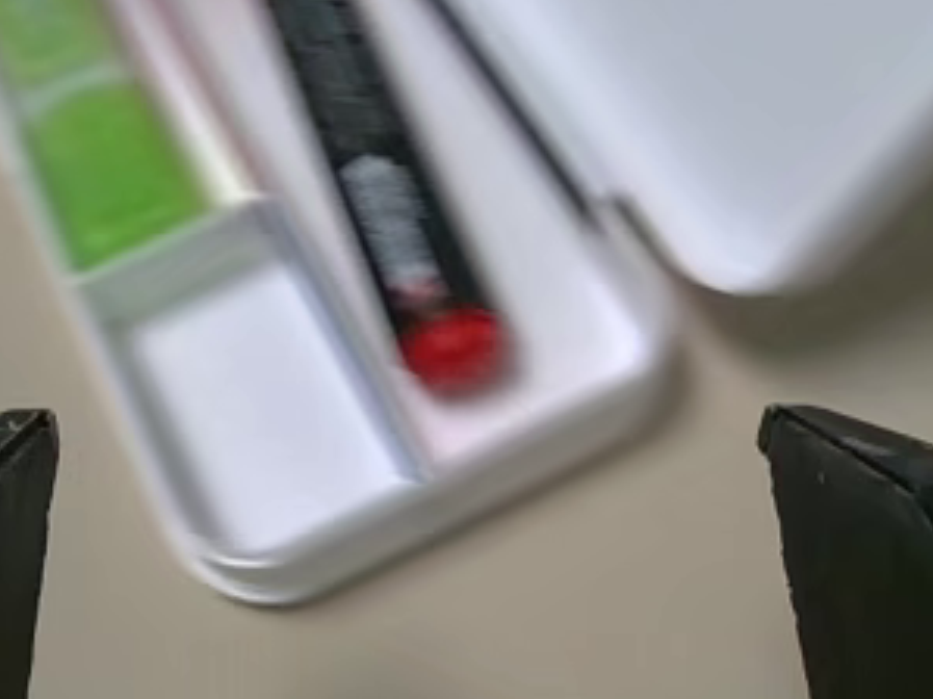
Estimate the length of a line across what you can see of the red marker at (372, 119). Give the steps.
Real size ≈ 1.5 cm
Edge pixels: (322, 143), (401, 106)
Size in the image = sqrt((401 - 322)^2 + (143 - 106)^2) = 87 px
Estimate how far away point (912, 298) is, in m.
0.198
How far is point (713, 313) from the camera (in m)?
0.202
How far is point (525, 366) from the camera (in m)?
0.197
